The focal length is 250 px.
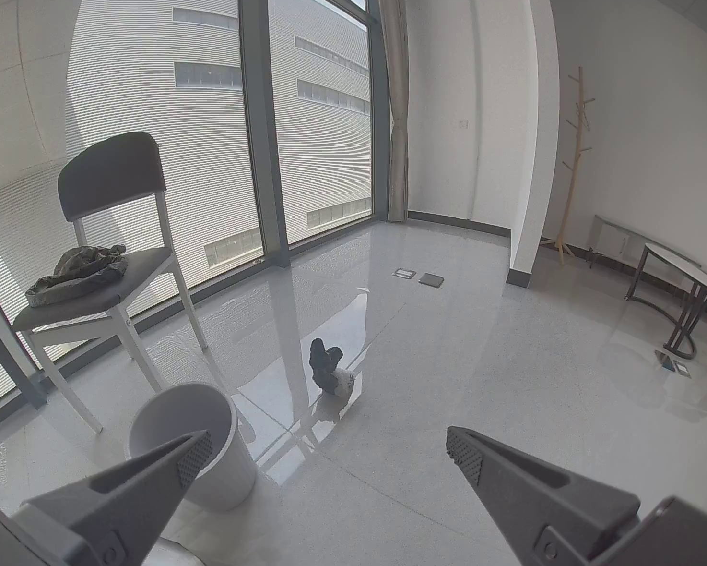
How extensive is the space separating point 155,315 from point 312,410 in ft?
3.025

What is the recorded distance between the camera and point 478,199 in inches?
94.83

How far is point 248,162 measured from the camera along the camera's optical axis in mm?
1338

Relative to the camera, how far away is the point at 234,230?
4.482ft

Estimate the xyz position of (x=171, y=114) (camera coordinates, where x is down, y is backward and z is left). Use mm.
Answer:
(-848, -887, 843)

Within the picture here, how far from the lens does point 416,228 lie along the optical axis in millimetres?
2462

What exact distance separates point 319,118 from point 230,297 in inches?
58.47

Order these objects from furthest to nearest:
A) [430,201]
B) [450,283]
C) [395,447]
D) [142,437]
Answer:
[430,201]
[450,283]
[395,447]
[142,437]

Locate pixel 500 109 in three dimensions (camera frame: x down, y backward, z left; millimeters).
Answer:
(-1643, -1932, -1411)

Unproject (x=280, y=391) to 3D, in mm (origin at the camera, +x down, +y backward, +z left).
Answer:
(333, -702, 223)

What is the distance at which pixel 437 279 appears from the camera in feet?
4.665

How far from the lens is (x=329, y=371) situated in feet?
2.085

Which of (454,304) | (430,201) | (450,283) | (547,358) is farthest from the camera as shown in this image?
(430,201)

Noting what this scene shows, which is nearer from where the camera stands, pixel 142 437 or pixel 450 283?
pixel 142 437

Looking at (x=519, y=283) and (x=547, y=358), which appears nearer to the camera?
(x=547, y=358)

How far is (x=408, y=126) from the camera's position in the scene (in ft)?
7.964

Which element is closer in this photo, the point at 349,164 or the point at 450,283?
the point at 450,283

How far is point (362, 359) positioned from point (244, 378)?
0.414 metres

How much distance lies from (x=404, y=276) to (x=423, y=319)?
43.6 cm

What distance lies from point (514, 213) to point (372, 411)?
249.2 centimetres

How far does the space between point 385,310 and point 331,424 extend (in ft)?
2.008

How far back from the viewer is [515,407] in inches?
25.14

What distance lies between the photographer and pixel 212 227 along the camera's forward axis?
124.1 centimetres
